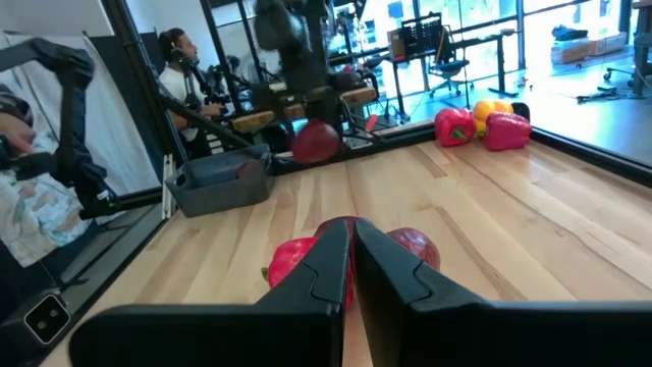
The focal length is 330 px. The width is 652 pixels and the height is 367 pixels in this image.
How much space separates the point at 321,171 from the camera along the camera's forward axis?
732mm

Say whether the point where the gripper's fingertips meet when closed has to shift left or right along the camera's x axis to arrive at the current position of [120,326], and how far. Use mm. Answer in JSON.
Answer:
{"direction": "left", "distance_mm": 32}

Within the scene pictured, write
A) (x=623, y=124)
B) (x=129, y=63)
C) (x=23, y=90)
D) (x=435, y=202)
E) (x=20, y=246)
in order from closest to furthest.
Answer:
(x=435, y=202), (x=129, y=63), (x=20, y=246), (x=23, y=90), (x=623, y=124)

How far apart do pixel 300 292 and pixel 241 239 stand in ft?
1.594

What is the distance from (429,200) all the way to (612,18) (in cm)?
500.1

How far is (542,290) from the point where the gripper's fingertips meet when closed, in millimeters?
278

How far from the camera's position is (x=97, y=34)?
8.876 ft

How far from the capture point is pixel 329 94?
1.800 ft

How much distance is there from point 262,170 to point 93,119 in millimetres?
2688

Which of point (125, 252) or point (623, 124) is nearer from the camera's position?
point (125, 252)

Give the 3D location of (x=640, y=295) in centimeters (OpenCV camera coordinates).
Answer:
(26.0, 9.2, 26.9)

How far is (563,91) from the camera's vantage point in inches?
153.57

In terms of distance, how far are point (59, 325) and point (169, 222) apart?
289mm

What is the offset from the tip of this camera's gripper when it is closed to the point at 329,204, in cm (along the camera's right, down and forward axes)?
(-0.1, 1.8, 46.1)

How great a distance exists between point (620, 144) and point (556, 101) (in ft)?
4.921

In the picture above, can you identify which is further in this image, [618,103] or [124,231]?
[618,103]

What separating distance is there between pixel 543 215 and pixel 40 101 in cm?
289.5

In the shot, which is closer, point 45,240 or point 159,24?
point 45,240

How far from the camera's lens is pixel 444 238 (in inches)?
15.91

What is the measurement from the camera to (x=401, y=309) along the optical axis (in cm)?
6.0

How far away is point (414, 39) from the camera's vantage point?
147.66 inches

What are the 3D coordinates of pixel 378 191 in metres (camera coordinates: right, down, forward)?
(0.094, 0.014, 0.572)

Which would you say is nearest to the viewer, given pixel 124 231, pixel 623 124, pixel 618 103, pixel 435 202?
pixel 435 202

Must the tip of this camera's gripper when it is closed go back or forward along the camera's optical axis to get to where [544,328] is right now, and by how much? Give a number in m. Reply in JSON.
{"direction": "back", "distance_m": 0.074}

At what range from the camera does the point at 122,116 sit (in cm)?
296.8

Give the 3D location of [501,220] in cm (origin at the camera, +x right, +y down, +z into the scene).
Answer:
(22.0, 4.7, 40.7)

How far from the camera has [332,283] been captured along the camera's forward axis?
65 mm
